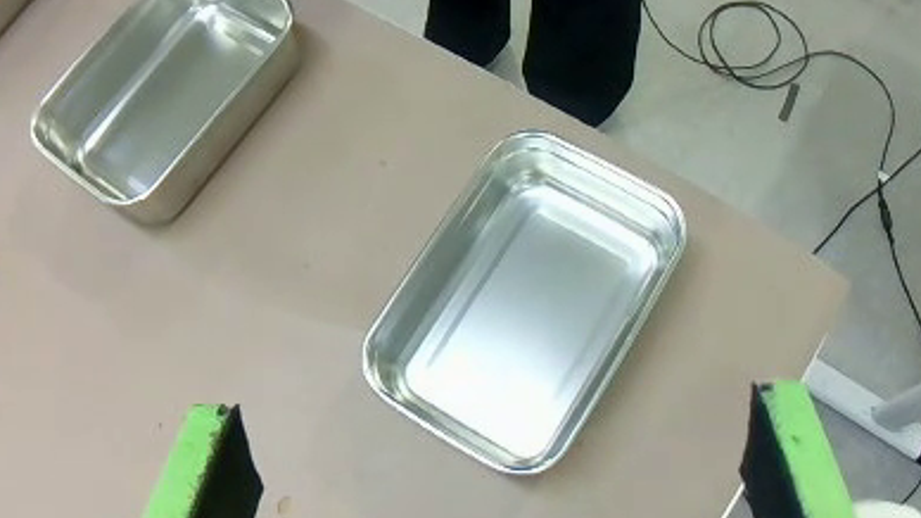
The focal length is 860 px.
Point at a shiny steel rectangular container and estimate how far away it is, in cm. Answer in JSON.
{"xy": [506, 331], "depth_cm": 52.2}
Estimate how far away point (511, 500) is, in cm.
48.4
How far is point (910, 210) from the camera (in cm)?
147.9
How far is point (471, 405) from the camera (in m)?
0.507
